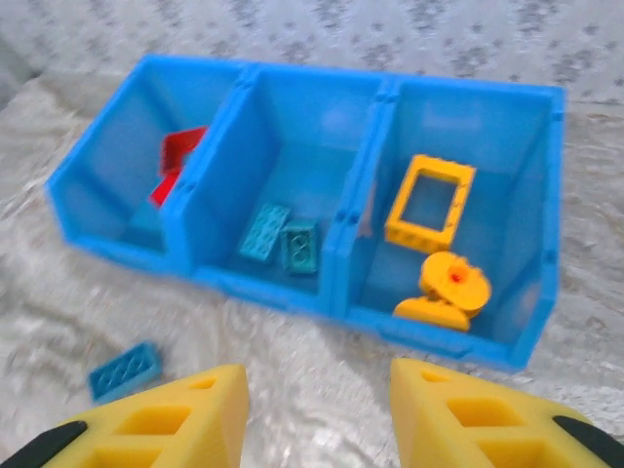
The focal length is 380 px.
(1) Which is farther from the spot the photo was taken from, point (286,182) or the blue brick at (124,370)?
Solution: point (286,182)
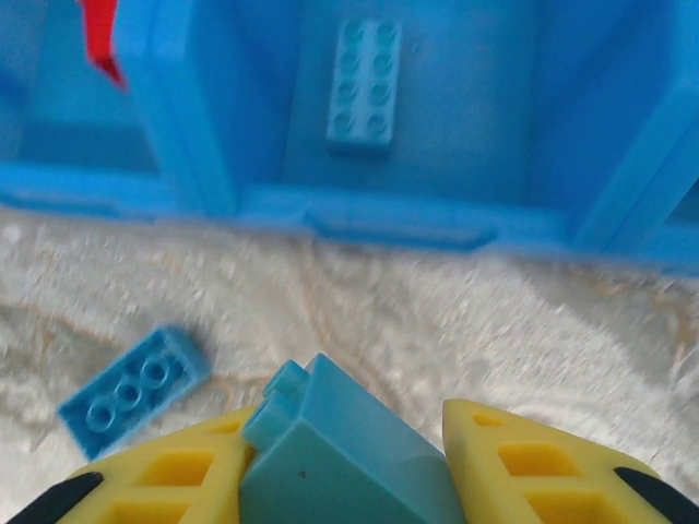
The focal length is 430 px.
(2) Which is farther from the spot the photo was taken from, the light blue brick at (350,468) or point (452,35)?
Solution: point (452,35)
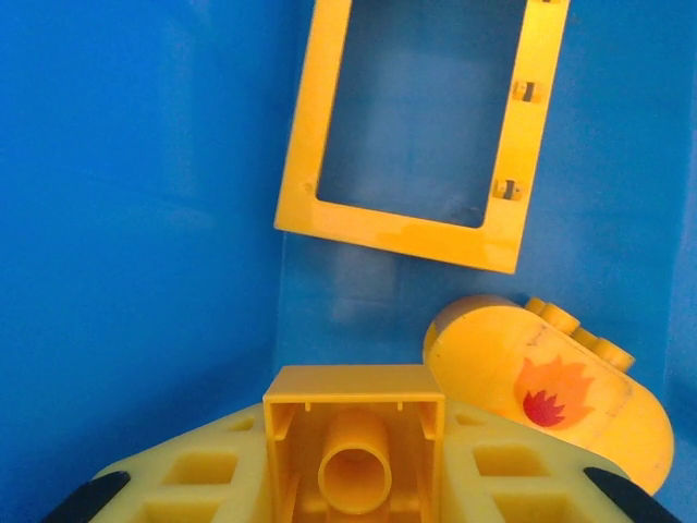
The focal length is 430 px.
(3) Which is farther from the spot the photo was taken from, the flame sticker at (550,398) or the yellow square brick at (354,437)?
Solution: the flame sticker
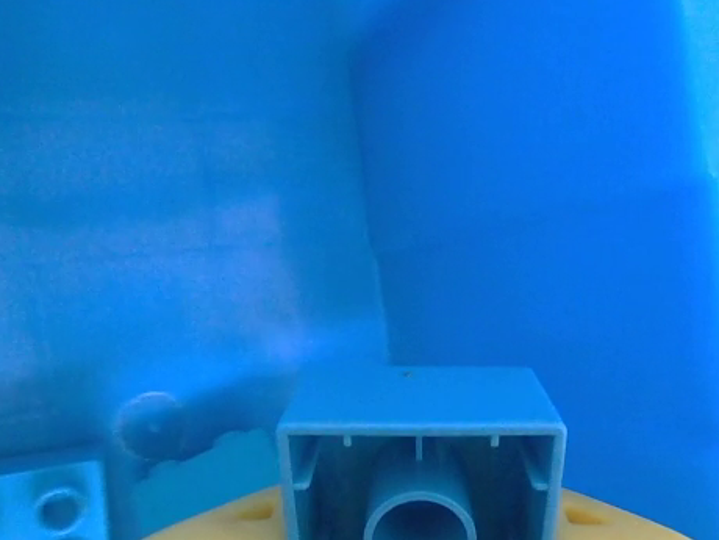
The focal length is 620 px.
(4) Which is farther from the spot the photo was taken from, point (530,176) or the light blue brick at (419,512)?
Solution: point (530,176)
